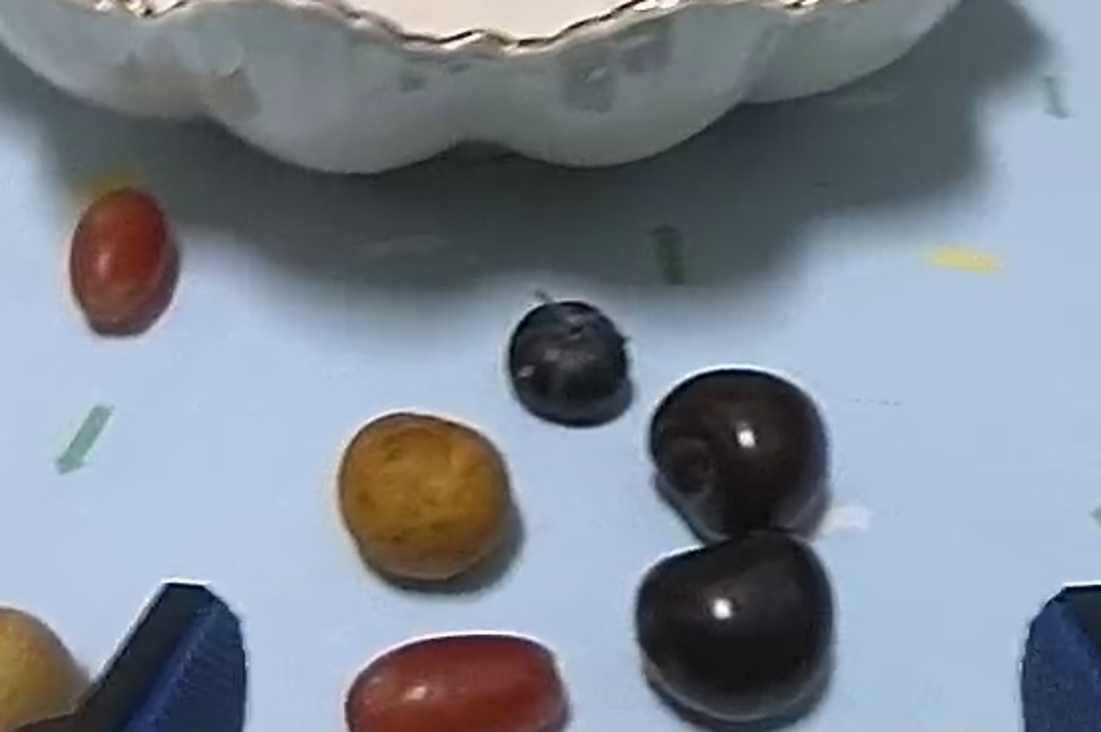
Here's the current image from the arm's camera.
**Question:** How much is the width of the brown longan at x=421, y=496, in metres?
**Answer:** 0.026

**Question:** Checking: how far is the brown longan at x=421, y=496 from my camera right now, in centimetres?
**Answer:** 17.3

